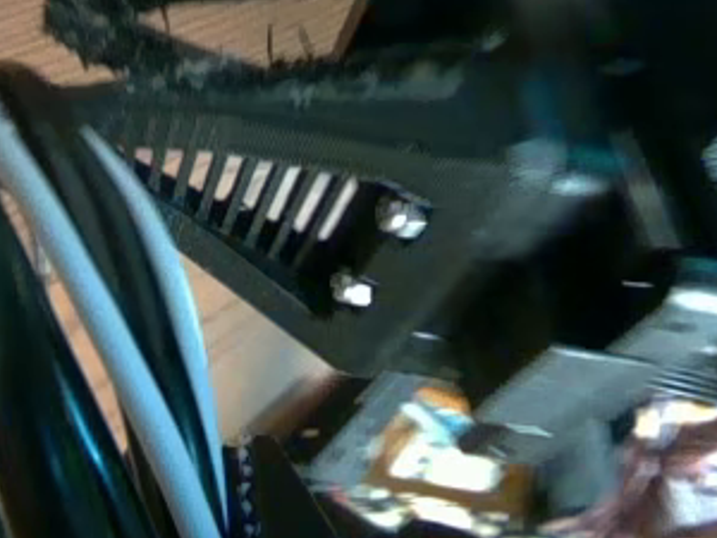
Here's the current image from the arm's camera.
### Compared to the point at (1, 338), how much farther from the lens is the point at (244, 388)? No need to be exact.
Approx. 405 mm.

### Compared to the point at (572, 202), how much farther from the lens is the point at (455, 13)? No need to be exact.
Approx. 32 mm.

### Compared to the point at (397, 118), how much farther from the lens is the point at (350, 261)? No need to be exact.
Approx. 20 mm.

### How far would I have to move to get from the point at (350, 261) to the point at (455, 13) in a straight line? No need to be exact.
Approx. 54 mm.

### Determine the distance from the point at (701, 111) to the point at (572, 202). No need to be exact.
Approx. 33 mm.

